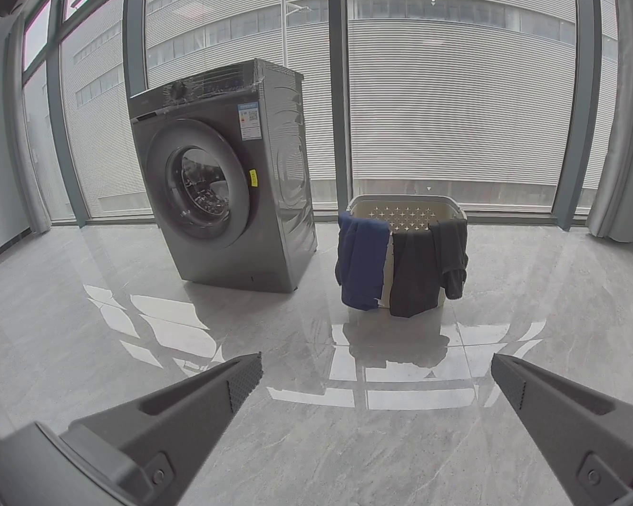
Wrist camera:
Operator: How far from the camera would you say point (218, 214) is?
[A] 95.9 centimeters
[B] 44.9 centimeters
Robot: A
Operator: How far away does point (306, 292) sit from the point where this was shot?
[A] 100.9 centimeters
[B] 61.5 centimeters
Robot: A
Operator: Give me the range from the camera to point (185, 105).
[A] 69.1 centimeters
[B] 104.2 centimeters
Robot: A
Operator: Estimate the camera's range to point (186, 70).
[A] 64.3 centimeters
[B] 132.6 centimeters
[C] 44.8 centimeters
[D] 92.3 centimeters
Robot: B
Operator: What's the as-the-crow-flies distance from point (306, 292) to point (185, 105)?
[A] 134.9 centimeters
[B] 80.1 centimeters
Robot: B
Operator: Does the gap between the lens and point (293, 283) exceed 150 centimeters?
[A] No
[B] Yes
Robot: A
